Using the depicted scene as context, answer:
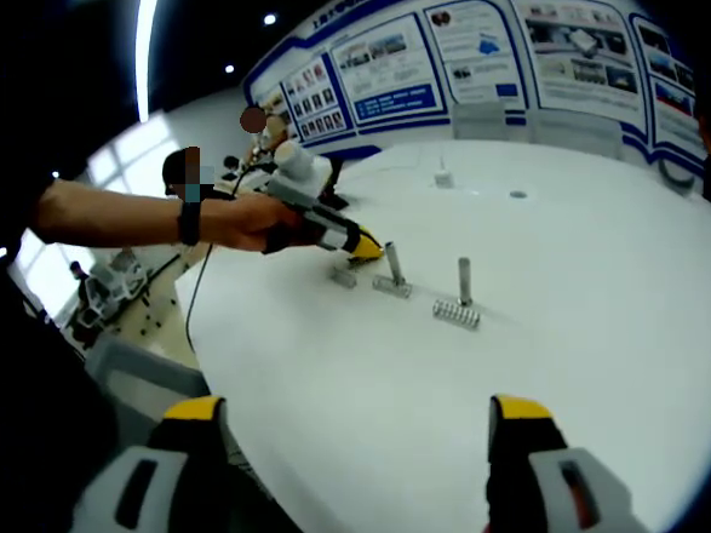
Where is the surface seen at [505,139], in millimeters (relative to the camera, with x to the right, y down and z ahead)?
(1063, -924, 1426)

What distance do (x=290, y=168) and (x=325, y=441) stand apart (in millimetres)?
280

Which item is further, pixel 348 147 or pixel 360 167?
pixel 348 147

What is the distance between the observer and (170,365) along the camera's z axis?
0.830 feet

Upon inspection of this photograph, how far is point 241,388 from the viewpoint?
24.8 centimetres

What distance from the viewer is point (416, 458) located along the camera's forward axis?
0.146 m

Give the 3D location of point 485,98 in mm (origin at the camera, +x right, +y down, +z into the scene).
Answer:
(1038, -1385, 1540)

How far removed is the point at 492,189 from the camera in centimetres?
47.1

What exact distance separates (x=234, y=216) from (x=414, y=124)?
2.449 meters

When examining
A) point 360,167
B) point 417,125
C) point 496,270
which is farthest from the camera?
point 417,125

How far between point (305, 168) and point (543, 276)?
31.0 centimetres

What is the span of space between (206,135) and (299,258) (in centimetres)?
439.5

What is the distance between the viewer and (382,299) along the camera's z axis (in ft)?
1.000

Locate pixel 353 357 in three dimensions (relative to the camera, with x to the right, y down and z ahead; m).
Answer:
(-0.003, 0.092, 0.246)

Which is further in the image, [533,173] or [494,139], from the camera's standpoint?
[494,139]

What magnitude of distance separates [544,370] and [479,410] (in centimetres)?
7.1

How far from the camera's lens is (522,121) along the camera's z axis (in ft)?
4.735

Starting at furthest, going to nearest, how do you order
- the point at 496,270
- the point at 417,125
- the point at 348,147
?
the point at 348,147 > the point at 417,125 > the point at 496,270

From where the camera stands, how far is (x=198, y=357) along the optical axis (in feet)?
1.023

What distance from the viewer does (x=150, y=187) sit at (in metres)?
2.937

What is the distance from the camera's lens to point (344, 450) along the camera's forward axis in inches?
6.57

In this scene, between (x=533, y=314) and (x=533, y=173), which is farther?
(x=533, y=173)

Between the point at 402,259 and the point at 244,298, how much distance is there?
0.890ft
